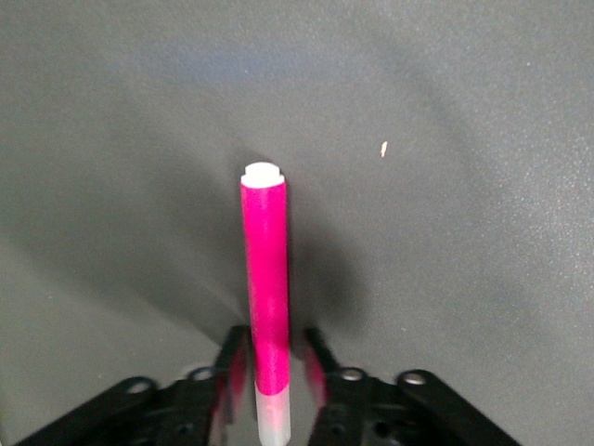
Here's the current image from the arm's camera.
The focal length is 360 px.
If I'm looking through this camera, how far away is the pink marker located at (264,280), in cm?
13.2

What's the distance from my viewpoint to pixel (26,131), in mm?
139

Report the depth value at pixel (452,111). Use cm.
11.5

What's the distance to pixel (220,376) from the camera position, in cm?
12.3

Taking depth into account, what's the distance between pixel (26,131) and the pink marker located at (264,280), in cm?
10.9

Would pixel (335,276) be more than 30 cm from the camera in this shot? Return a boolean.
False

